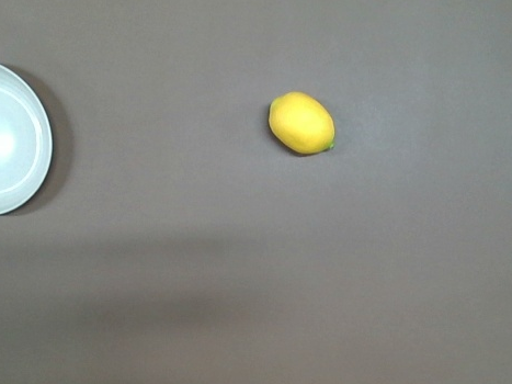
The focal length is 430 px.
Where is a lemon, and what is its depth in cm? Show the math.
Position in the image: (302, 122)
Edges: (275, 98), (327, 150)
Size in pixels = sqrt((327 - 275)**2 + (150 - 98)**2) = 74 px
Actual size ~ 9.1 cm
Distance from the camera = focal length * actual size / size in pixels = 430 * 9.1 / 74 = 52.9 cm
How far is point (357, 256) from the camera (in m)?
0.580
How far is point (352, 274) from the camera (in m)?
0.585
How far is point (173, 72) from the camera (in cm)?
54.3
